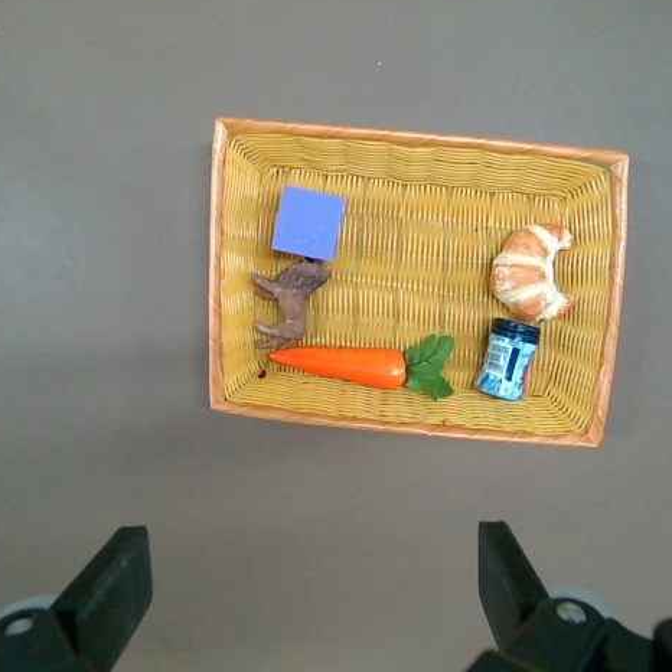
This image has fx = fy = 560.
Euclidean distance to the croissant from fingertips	17in
